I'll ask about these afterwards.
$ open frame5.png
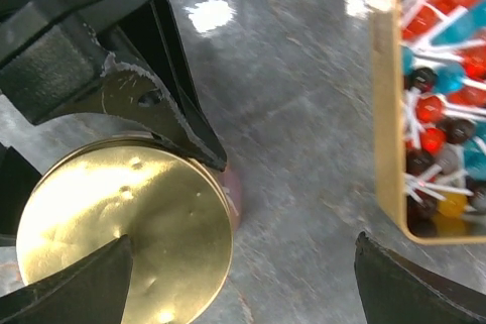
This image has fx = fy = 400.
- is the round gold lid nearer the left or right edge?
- Left
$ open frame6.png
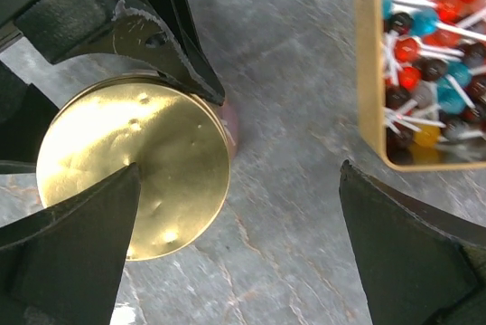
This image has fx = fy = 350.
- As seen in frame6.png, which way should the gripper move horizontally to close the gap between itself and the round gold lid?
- Left
